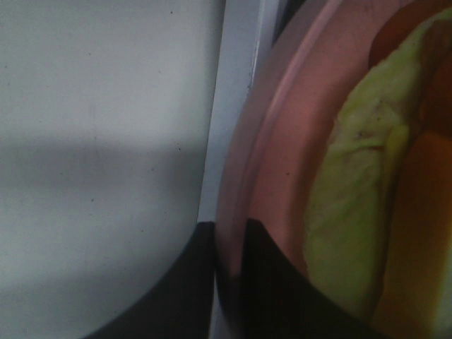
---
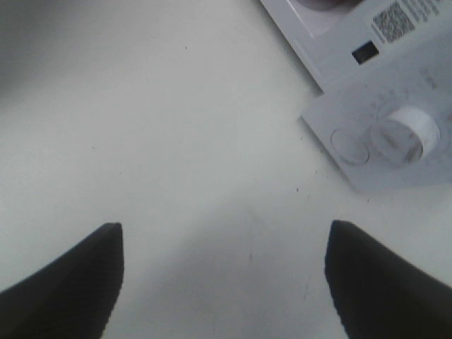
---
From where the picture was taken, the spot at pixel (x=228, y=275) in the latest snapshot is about 0.289 m away.
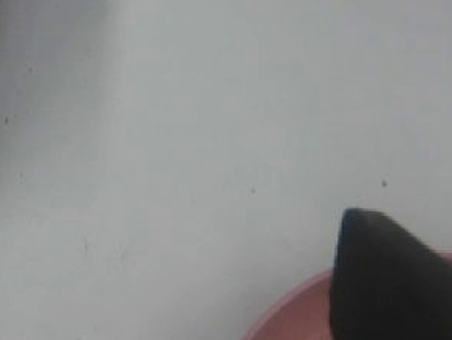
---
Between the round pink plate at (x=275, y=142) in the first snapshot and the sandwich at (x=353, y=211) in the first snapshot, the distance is 0.038 m.
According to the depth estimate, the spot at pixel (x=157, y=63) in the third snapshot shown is 0.447 m from the camera.
